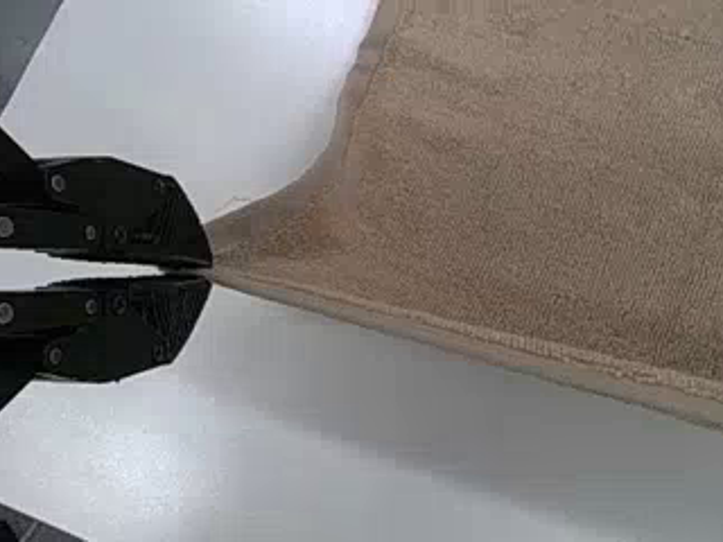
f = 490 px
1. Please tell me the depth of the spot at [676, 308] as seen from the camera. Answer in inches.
The z-distance from the camera to the spot at [676, 308] is 8.7 in.
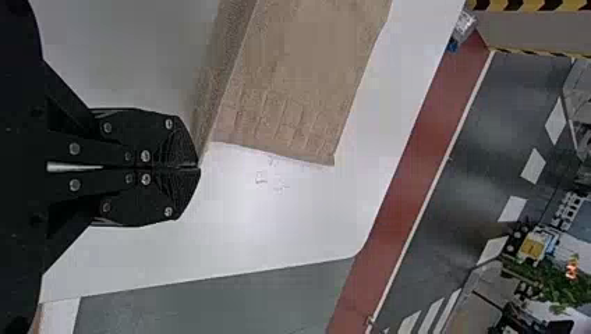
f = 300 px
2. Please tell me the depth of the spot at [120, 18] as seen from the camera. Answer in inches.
The z-distance from the camera to the spot at [120, 18] is 9.2 in.
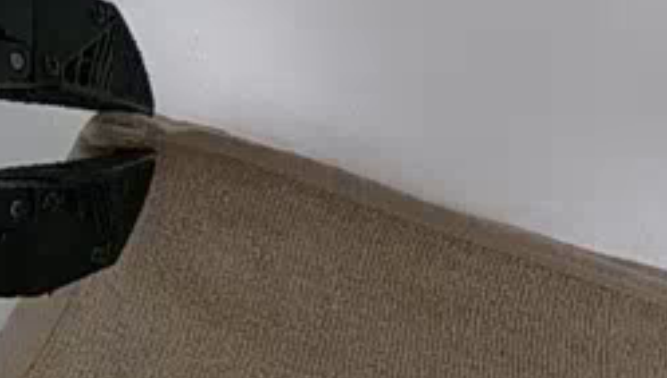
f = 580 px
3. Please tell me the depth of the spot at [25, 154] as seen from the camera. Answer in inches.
The z-distance from the camera to the spot at [25, 154] is 9.2 in.
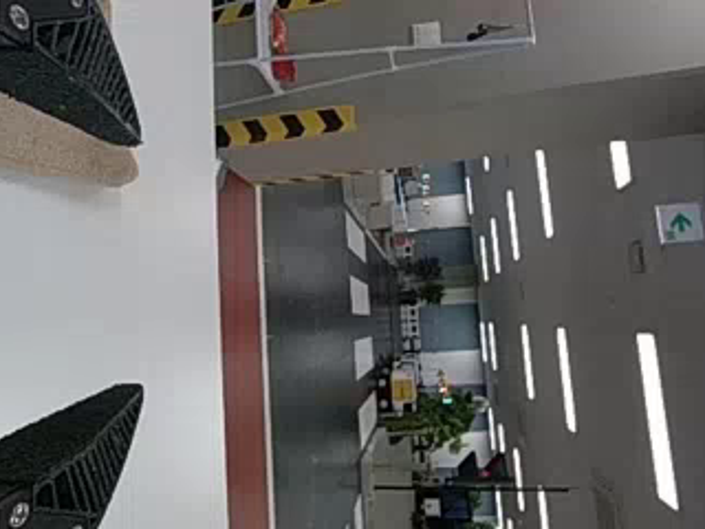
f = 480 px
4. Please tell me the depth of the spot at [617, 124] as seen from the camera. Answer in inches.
The z-distance from the camera to the spot at [617, 124] is 101.4 in.
